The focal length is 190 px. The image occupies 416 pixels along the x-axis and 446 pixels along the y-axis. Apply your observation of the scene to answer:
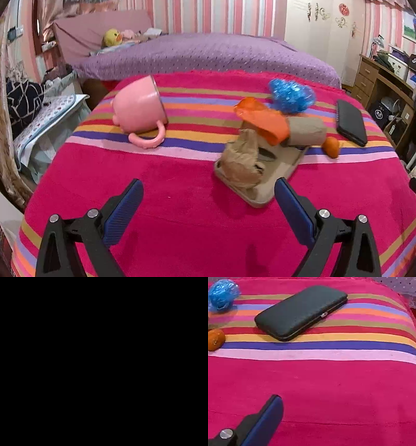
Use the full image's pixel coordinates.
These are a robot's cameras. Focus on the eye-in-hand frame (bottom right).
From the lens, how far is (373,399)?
0.169 m

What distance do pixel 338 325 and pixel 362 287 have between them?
14.2 centimetres

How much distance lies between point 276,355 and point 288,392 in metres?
0.061

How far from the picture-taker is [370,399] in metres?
0.170

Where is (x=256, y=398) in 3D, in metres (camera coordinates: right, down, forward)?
(-0.058, 0.038, 0.183)

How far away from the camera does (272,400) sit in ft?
0.362

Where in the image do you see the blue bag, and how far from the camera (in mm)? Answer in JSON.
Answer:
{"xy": [221, 294], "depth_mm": 297}

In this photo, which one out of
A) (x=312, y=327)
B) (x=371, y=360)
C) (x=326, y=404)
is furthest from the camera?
(x=312, y=327)

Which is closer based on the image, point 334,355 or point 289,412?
point 289,412

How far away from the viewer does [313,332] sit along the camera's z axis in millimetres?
261

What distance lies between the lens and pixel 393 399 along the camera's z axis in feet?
0.547

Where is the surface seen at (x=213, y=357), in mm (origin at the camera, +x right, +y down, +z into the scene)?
(-138, -2, 237)

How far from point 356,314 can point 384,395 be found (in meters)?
0.157

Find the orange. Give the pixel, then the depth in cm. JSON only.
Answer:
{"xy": [214, 339], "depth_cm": 24.4}

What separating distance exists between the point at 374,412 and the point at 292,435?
0.075 m

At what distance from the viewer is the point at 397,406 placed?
0.525 feet

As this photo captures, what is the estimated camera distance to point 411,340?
9.45 inches

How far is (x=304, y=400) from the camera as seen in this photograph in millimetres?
177

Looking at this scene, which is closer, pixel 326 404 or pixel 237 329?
pixel 326 404

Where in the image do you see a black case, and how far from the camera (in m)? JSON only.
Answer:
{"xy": [302, 312], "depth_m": 0.277}
